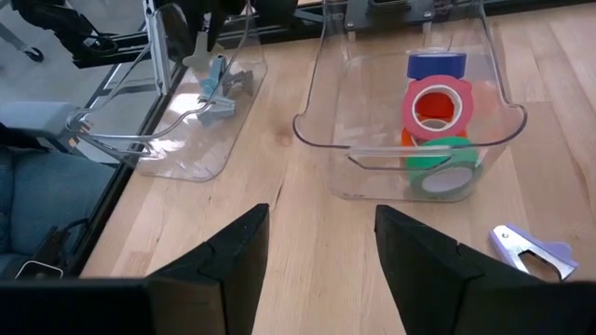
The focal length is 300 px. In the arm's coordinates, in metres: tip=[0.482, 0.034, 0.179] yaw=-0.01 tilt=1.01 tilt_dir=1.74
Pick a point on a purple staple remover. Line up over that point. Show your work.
Purple staple remover: at (514, 242)
Spot straight below the gripper: (367, 313)
Error right in the image ≈ 0.127 m
Error up in the image ≈ 0.046 m
Image right, in the arm's axes = (cos(yaw), sin(yaw)) = (cos(-0.01), sin(-0.01)) = (1.000, -0.010)
Image up, in the arm's axes = (-sin(yaw), cos(yaw)) = (0.010, 1.000)
Move = error right · image right + error up · image up = 0.127 · (1.000, -0.010) + 0.046 · (0.010, 1.000) = (0.127, 0.045) m
Target = tip + move = (0.482, 0.034) + (0.127, 0.045) = (0.609, 0.079) m
Distance to move = √(0.127² + 0.045²) = 0.135 m
Lined up before moving (within 0.02 m)? 0.135 ≥ 0.02, so no
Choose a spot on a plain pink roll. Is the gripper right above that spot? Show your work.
Plain pink roll: at (435, 84)
Spot straight below the gripper: (367, 313)
Error right in the image ≈ 0.093 m
Error up in the image ≈ 0.182 m
Image right, in the arm's axes = (cos(yaw), sin(yaw)) = (cos(-0.01), sin(-0.01)) = (1.000, -0.010)
Image up, in the arm's axes = (-sin(yaw), cos(yaw)) = (0.010, 1.000)
Move = error right · image right + error up · image up = 0.093 · (1.000, -0.010) + 0.182 · (0.010, 1.000) = (0.095, 0.181) m
Target = tip + move = (0.482, 0.034) + (0.095, 0.181) = (0.577, 0.215) m
Distance to move = √(0.095² + 0.181²) = 0.204 m
Lined up (within 0.02 m)? 0.204 ≥ 0.02, so no
